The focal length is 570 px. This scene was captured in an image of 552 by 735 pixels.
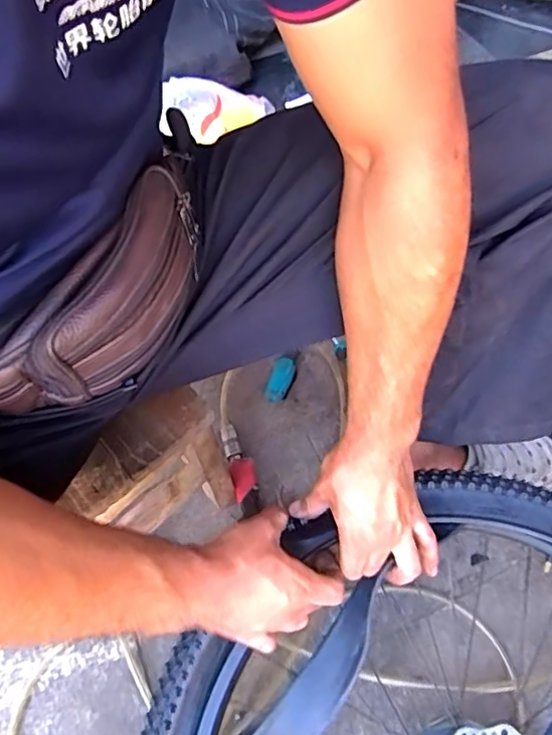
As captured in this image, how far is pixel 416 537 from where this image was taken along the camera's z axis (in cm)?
52.7

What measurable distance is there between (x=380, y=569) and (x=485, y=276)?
0.935ft

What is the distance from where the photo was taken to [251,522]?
19.16 inches

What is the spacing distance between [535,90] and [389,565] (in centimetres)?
41.4

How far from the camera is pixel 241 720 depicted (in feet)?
2.140

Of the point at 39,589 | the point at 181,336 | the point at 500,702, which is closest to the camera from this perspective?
the point at 39,589

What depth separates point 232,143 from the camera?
0.457m

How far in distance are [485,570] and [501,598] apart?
36 millimetres

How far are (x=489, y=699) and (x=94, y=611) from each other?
0.516 m

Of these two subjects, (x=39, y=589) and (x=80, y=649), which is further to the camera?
(x=80, y=649)

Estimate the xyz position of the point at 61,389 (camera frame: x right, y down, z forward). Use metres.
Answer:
(-0.137, 0.013, 0.374)

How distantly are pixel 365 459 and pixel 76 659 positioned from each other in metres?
0.469

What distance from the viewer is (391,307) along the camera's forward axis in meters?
0.388

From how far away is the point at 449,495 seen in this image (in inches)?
22.57

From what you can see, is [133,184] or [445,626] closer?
[133,184]

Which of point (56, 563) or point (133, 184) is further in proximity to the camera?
point (133, 184)

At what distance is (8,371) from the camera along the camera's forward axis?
1.111 ft

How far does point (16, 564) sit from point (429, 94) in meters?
0.333

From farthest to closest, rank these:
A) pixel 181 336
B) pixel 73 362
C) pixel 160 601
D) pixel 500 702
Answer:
pixel 500 702 > pixel 181 336 > pixel 160 601 > pixel 73 362

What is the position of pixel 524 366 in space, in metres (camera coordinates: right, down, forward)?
(0.241, -0.002, 0.543)

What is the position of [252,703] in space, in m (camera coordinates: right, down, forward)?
(-0.025, 0.377, 0.663)

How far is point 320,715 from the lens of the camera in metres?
0.524

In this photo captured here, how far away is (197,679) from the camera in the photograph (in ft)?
1.757
